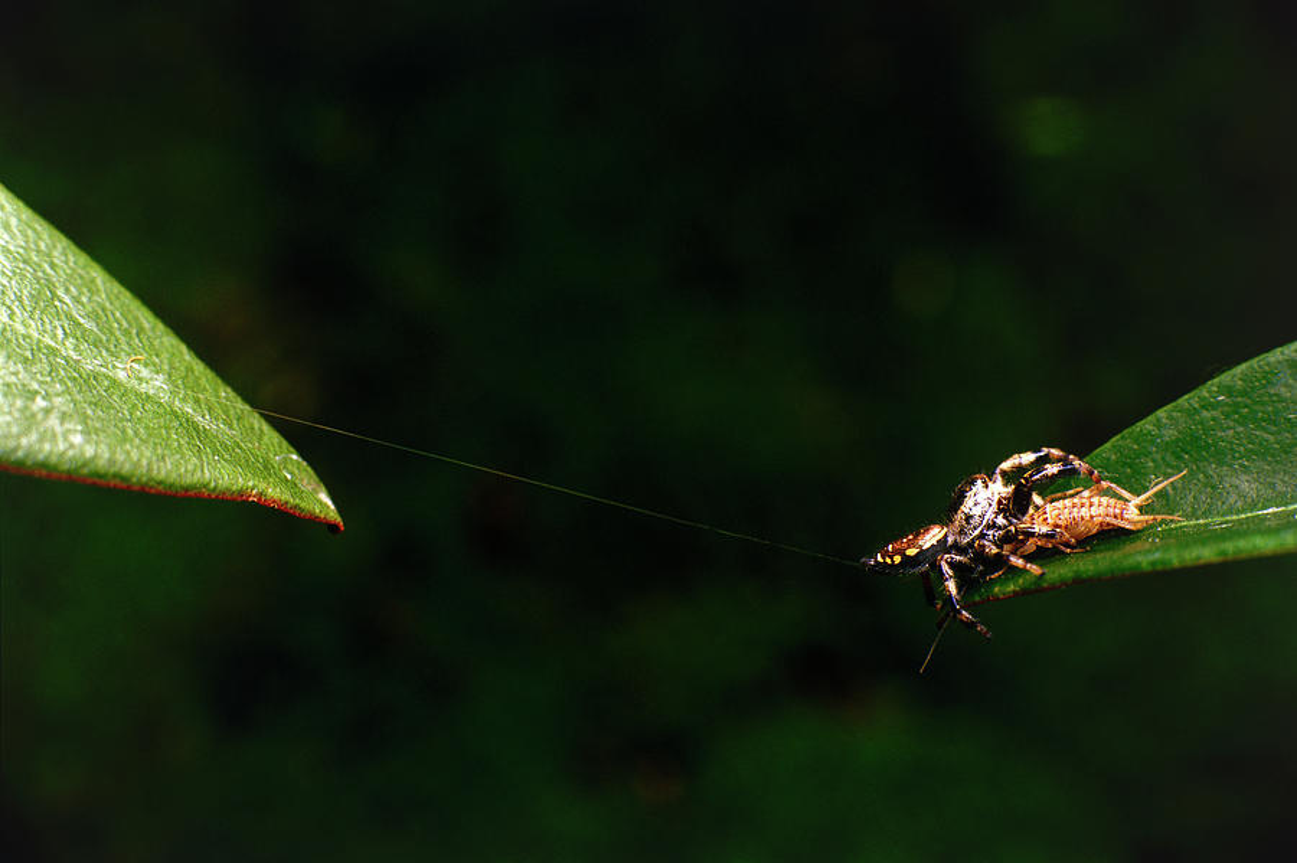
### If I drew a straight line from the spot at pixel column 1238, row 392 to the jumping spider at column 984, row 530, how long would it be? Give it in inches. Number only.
0.5

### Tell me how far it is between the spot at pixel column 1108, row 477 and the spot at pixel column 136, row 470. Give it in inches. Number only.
1.6

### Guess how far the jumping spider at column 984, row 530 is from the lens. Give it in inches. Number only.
1.8

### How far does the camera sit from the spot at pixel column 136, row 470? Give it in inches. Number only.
1.1

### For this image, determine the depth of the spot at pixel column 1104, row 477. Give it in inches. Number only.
1.6

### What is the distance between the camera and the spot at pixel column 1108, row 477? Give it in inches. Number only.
1.6

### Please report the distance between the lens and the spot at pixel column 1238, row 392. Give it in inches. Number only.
1.5

